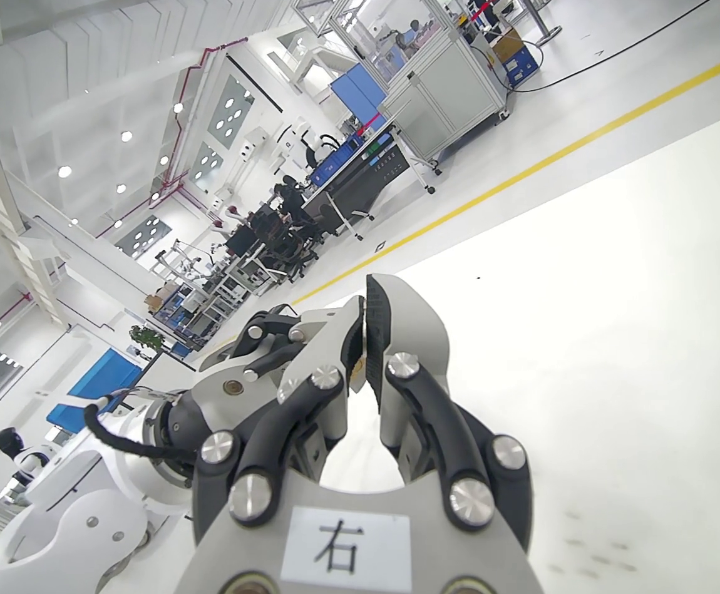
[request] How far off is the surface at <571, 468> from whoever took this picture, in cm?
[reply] 19
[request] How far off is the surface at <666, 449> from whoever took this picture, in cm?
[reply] 16
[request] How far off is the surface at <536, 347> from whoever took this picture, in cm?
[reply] 26
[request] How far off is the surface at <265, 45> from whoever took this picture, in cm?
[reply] 510
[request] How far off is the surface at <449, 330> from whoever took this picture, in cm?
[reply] 36
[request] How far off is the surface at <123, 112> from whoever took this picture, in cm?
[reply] 388
